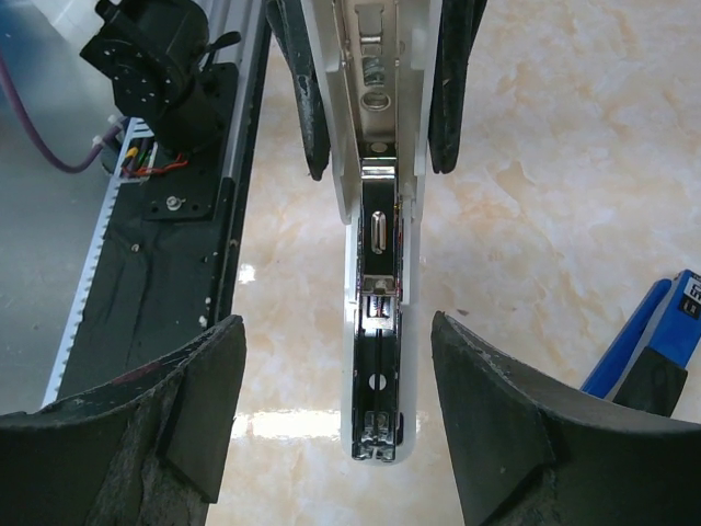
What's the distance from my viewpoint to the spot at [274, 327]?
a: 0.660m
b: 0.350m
b: 0.350m

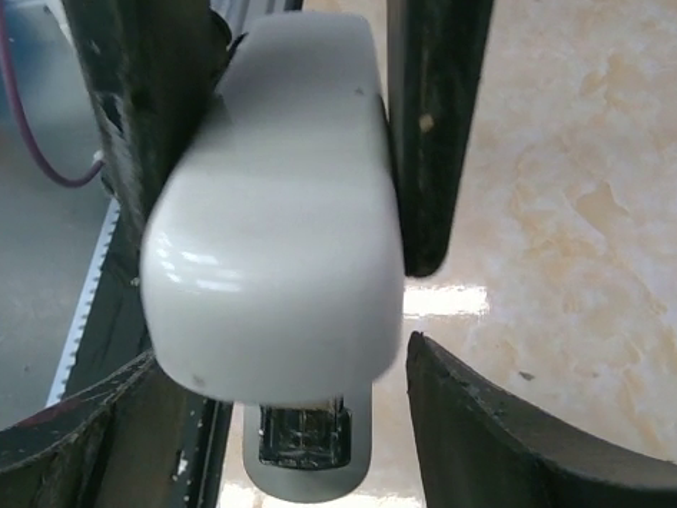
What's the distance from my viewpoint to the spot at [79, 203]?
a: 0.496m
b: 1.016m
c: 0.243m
a: 0.496m

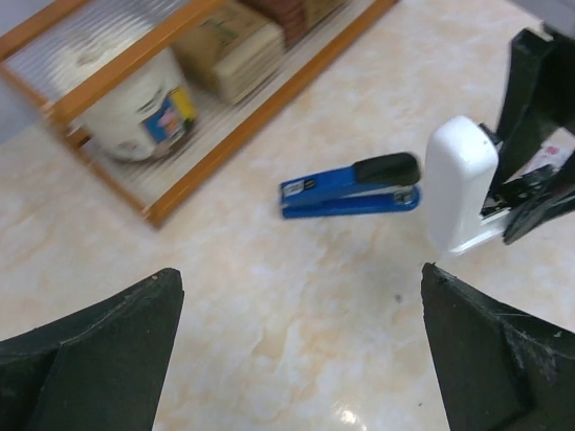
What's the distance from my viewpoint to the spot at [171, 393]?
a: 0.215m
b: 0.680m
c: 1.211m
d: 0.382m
d: 0.382m

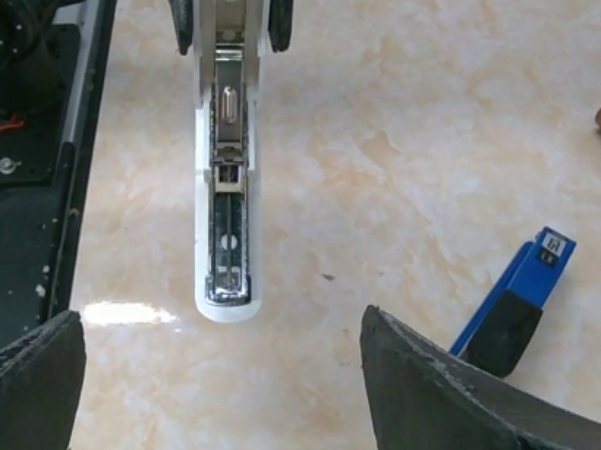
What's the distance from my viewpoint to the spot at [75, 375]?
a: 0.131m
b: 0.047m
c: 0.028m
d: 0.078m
a: 0.131m

